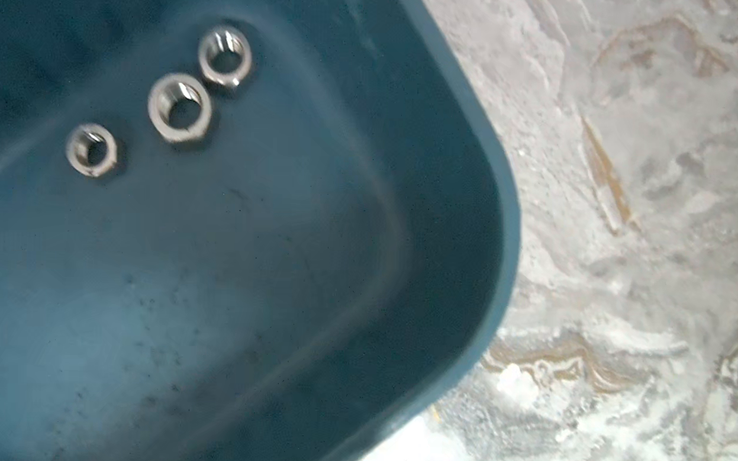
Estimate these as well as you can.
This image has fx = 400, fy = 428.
Of the spot at x=613, y=217 and the spot at x=226, y=89, the one in front from the camera's view is the spot at x=226, y=89.
When the spot at x=163, y=250 and the spot at x=672, y=340 are compared by distance to the camera, the closer is the spot at x=163, y=250.
Between the spot at x=732, y=43 and the spot at x=93, y=290, the one closer to the camera is the spot at x=93, y=290.
